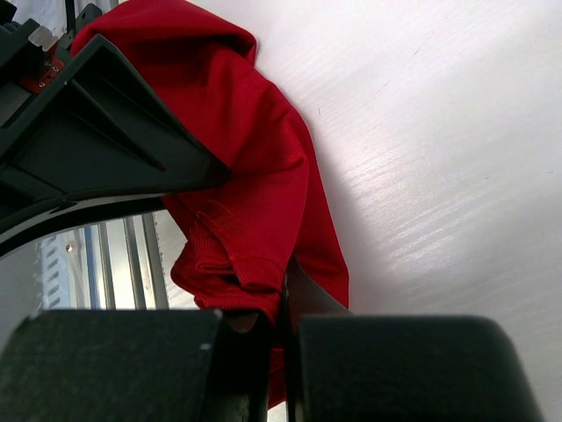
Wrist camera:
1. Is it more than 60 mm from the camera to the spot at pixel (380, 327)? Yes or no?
no
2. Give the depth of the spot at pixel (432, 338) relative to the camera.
approx. 32 mm
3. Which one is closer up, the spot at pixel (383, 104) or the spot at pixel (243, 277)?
the spot at pixel (243, 277)
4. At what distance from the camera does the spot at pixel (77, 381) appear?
approx. 30 mm
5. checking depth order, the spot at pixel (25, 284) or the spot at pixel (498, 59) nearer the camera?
the spot at pixel (498, 59)
